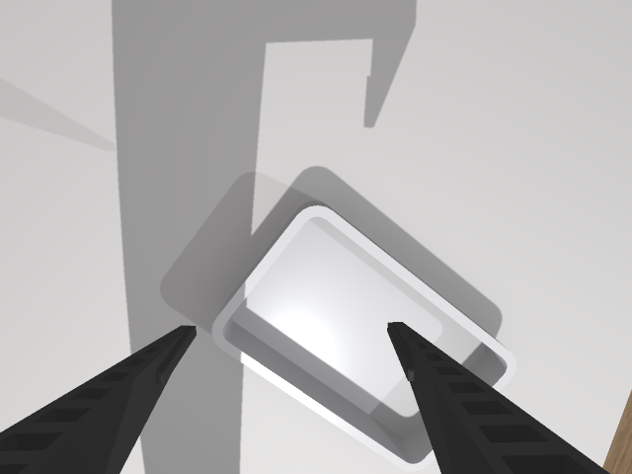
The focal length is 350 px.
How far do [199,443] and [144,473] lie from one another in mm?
53

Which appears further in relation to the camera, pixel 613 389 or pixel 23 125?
pixel 613 389

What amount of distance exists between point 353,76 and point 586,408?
0.33 meters

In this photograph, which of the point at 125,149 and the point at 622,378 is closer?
the point at 125,149

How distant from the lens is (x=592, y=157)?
250 mm

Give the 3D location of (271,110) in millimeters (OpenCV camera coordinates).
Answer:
(-30, -85, 233)

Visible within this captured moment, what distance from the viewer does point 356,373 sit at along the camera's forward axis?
27.1 centimetres

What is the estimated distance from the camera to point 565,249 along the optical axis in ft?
0.86

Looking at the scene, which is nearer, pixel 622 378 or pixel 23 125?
pixel 23 125

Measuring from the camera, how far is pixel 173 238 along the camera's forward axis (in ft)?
0.81

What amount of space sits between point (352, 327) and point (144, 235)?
0.16 m

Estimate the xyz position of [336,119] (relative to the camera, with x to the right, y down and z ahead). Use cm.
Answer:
(1.4, -7.9, 23.6)

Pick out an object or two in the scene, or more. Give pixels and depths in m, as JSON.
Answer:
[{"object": "tray", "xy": [343, 332], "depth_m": 0.264}]

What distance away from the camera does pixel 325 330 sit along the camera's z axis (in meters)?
0.26

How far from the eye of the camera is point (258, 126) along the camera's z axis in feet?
0.77

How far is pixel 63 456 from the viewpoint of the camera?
0.227 ft

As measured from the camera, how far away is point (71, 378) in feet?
0.87

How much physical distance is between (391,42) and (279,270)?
171 mm
